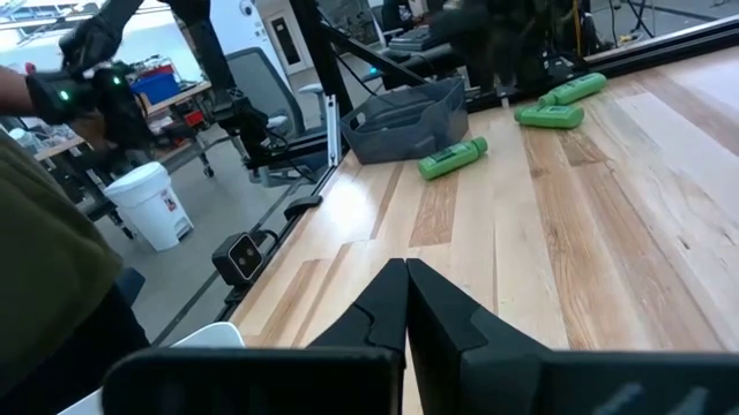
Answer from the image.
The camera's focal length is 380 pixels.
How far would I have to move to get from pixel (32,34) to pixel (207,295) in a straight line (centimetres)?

402.1

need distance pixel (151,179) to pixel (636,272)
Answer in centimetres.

309.9

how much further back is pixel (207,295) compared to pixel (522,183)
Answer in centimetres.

163.7

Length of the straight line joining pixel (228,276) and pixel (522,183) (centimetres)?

35.8

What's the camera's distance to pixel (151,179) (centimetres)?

276.9

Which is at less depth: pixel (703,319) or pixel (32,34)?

pixel (703,319)

